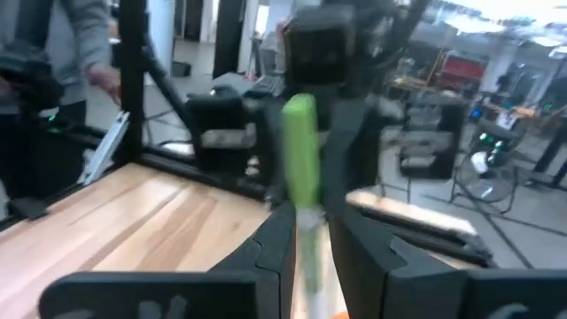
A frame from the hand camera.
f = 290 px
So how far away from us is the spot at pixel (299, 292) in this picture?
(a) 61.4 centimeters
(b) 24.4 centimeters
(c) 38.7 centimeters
(c)
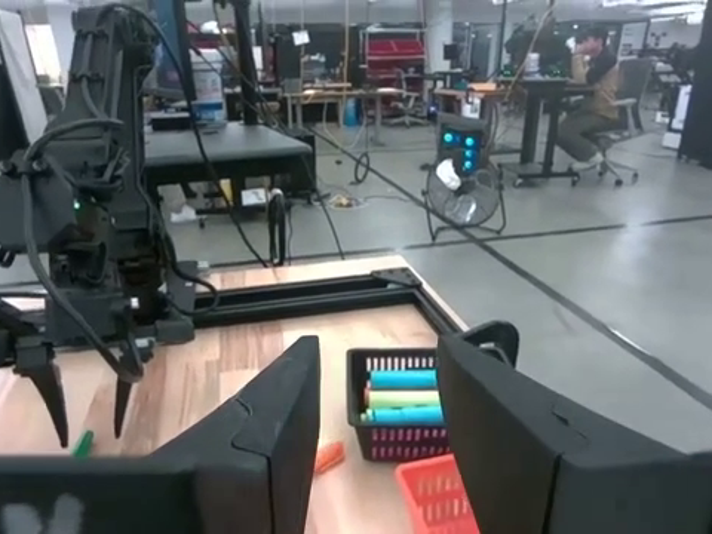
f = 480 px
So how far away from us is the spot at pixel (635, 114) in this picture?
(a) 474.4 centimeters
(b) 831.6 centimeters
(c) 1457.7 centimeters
(a)
